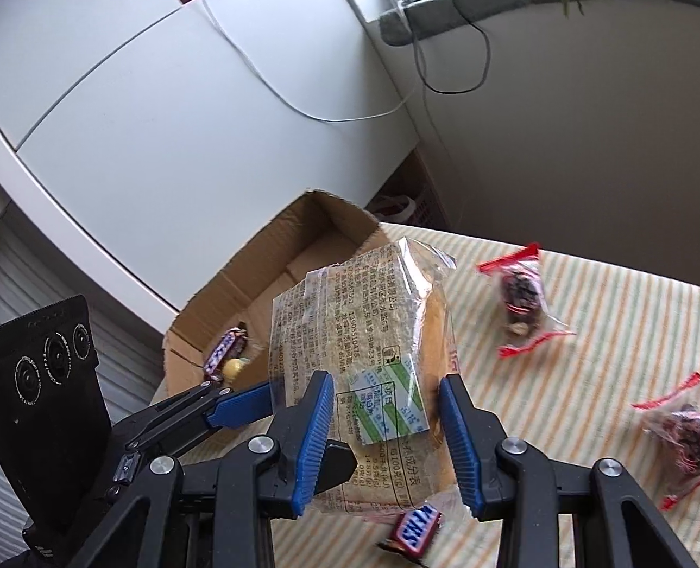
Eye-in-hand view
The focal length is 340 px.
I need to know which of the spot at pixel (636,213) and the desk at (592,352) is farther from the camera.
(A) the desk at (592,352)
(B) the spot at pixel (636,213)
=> B
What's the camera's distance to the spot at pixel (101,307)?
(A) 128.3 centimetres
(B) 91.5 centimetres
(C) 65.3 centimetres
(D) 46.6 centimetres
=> D
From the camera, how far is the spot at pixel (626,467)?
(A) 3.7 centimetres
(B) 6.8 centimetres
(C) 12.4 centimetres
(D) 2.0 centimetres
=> C
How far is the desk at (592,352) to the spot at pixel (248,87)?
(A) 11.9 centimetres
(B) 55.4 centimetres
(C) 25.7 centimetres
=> B
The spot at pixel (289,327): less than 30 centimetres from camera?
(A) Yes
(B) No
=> A
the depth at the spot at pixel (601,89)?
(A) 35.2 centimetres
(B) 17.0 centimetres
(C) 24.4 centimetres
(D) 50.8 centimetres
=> A
